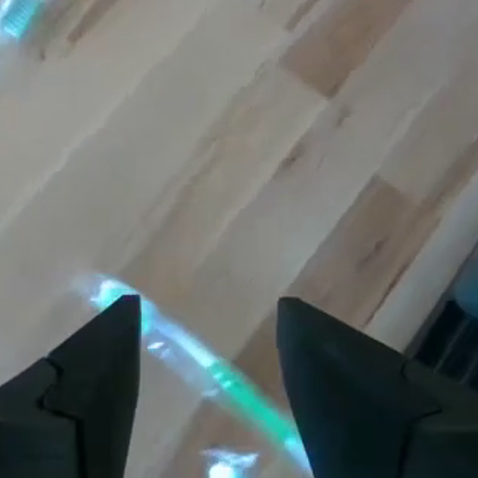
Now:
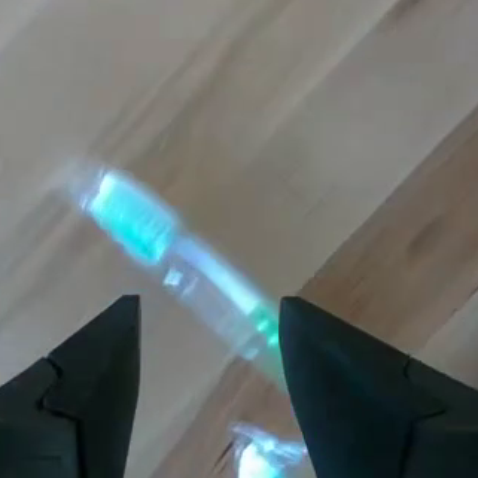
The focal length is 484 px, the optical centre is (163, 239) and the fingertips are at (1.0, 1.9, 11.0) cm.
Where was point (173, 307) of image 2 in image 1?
[155, 366]
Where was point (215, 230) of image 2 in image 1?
[181, 314]
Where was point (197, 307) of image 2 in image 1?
[172, 365]
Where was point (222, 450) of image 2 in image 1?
[198, 470]
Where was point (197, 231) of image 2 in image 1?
[169, 316]
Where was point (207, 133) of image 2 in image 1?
[172, 249]
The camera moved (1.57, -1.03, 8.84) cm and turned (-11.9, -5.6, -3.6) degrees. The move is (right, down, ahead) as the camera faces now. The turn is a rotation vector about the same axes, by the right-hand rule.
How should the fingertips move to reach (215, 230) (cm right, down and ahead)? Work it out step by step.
In image 1: (181, 314)
Lens distortion: small, but the shift is too small to rely on once the turn is undone
Estimated depth ≈ 18.4 cm
Right of the camera = (x - centre x) · depth / focal length = (215 - 163) · 18.4 / 484 = 2.0 cm
Down from the camera = (y - centre y) · depth / focal length = (230 - 239) · 18.4 / 484 = -0.3 cm
From the fingertips = (right, down, depth) - fingertips = (2.0, -0.3, 18.4) - (1.0, 1.9, 11.0) = (1.0, -2.2, 7.4) cm
Between the fingers? no
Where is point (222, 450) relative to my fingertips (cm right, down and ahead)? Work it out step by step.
In image 1: (198, 470)
Lens distortion: small
With the camera's turn undone = (198, 470) rotated by (11.9, 5.6, 3.6) degrees = (231, 361)
Shift in y = 361 - 450 = -89 px
Pixels from centre = 361 - 239 = 122 px
Depth = (focal length · move down - pixels from centre · move ahead) / shift = (484 · (-1.03) - 122 · 8.84) / (-89) = (-498.52 - 1078.48) / (-89) = -1577 / (-89) = 17.7 cm
Right of the camera = (x - centre x) · depth / focal length = (222 - 163) · 17.7 / 484 = 2.2 cm
Down from the camera = (y - centre y) · depth / focal length = (450 - 239) · 17.7 / 484 = 7.7 cm
From the fingertips = (right, down, depth) - fingertips = (2.2, 7.7, 17.7) - (1.0, 1.9, 11.0) = (1.2, 5.8, 6.7) cm
Between the fingers? no
